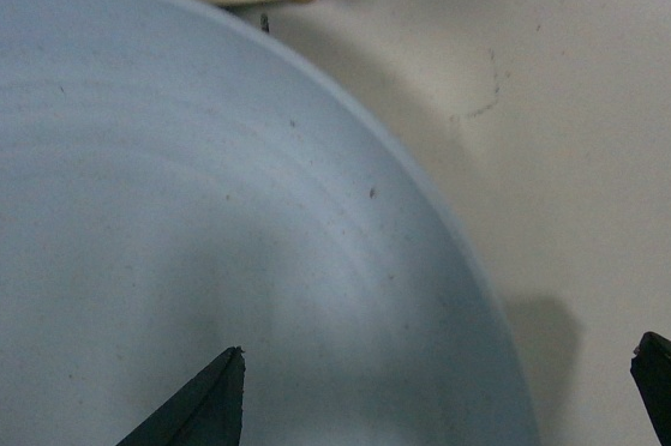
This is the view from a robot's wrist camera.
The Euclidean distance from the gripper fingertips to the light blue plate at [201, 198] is 6.6 centimetres.
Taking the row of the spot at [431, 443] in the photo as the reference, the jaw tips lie above it.
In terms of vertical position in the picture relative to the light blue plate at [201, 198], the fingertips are further down.
